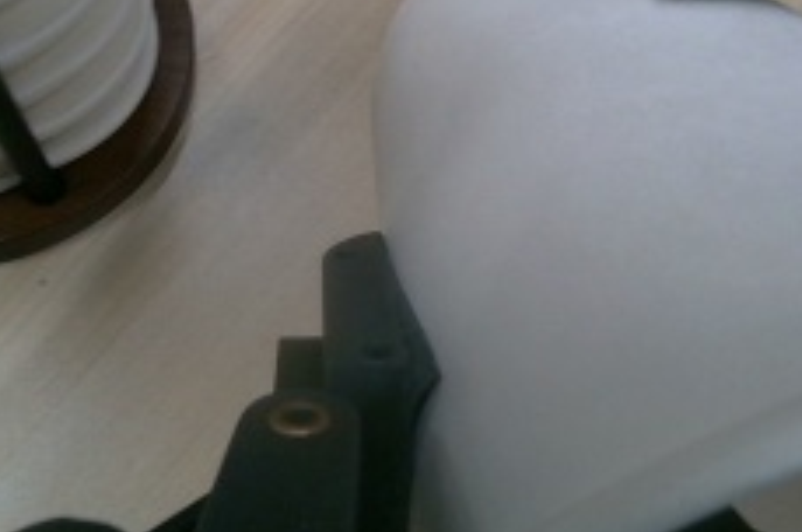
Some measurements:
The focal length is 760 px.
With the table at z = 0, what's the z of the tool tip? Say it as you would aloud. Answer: six centimetres
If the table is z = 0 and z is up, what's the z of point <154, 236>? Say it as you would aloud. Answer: zero centimetres
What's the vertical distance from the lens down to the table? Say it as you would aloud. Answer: seventeen centimetres
